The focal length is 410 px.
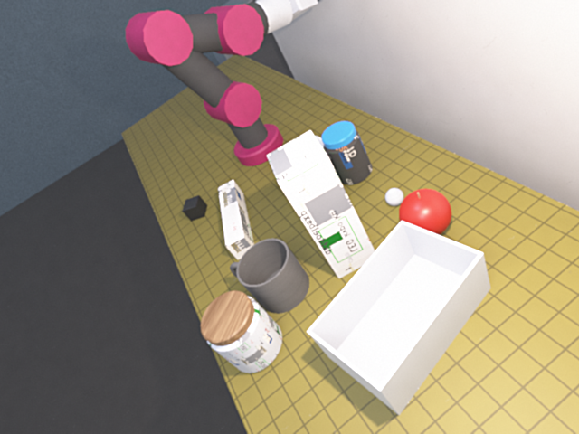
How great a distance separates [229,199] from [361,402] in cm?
47.6

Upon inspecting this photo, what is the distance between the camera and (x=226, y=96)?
0.840m

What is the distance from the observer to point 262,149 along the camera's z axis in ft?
3.043

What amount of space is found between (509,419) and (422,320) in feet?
0.468

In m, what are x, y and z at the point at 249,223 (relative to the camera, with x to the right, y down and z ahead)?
(-0.080, 0.014, 0.819)

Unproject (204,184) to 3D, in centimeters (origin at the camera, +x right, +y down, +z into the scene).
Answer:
(-20.7, -7.8, 100.4)

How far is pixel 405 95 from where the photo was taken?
104.7 cm

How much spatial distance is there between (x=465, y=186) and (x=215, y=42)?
53.1 cm

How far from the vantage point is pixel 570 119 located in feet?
2.158

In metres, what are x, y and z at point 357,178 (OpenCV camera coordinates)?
(0.124, -0.070, 0.744)

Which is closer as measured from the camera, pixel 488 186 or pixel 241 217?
pixel 488 186

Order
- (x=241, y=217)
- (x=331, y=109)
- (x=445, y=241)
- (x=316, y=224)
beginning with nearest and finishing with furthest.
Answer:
1. (x=445, y=241)
2. (x=316, y=224)
3. (x=241, y=217)
4. (x=331, y=109)

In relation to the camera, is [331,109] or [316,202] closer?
[316,202]

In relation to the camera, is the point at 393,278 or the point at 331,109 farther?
the point at 331,109

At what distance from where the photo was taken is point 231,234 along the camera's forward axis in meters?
0.754

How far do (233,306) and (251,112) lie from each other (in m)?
0.477

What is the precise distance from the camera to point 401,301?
1.824 ft

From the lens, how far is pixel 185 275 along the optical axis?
31.61 inches

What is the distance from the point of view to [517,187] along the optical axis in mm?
598

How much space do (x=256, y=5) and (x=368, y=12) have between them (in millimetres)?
283

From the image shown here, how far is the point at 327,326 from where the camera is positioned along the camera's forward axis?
0.521 m

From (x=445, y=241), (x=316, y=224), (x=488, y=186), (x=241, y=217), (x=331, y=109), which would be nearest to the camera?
(x=445, y=241)

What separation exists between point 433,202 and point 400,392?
0.842 feet
